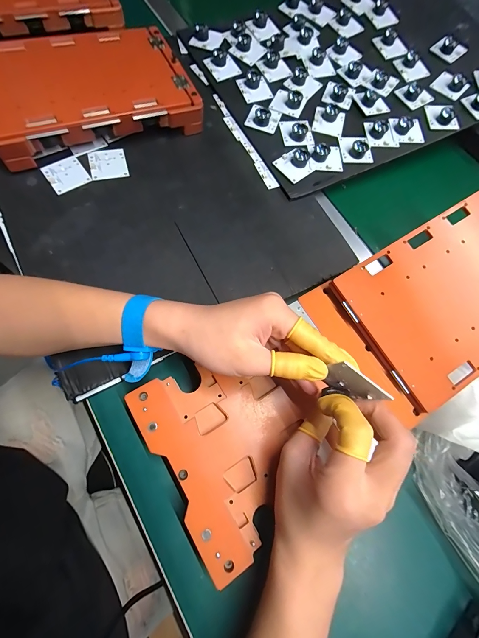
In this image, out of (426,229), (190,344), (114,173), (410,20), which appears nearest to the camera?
(190,344)

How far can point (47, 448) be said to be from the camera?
41.2 cm

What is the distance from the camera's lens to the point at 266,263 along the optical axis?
34.4 centimetres

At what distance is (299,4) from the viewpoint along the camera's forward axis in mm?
473

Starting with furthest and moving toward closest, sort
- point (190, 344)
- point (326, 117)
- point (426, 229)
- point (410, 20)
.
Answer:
1. point (410, 20)
2. point (326, 117)
3. point (426, 229)
4. point (190, 344)

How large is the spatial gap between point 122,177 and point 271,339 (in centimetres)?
29.3

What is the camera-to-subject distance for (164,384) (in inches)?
10.39

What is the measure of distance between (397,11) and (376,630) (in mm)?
856

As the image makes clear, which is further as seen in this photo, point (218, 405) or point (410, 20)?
point (410, 20)

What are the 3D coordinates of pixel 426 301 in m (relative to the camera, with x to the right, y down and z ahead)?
(0.197, -0.019, 0.297)

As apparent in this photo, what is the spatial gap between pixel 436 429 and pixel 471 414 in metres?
0.04

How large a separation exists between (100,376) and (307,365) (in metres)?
0.20

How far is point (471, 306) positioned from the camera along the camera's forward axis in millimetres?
299

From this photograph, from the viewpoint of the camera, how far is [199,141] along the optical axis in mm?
394

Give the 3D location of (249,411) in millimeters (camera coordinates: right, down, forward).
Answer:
(9, 87, 264)

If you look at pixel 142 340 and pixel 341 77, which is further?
pixel 341 77

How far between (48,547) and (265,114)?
0.58 m

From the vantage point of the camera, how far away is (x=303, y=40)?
1.478ft

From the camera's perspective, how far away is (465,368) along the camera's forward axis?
0.28m

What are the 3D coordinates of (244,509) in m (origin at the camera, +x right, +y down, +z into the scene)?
(0.004, 0.161, 0.238)

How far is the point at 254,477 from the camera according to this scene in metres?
0.25

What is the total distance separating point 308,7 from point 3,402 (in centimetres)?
81.1

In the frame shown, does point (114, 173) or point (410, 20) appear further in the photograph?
point (410, 20)
